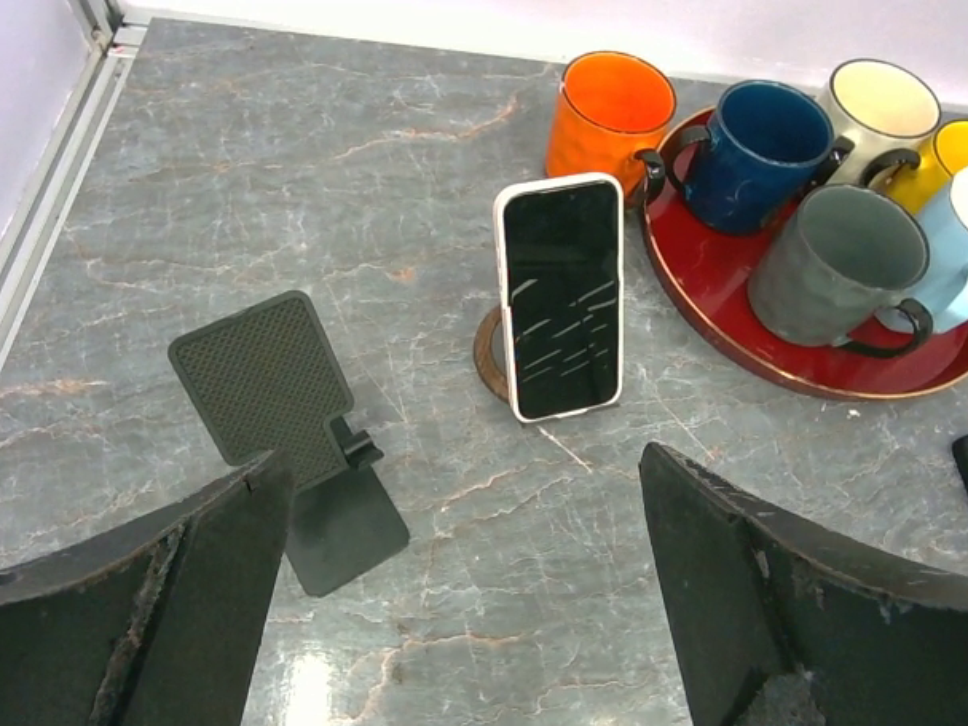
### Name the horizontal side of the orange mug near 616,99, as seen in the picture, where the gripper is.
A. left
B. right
A

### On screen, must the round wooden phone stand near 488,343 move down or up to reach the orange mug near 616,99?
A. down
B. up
B

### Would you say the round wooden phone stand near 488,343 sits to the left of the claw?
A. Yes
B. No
B

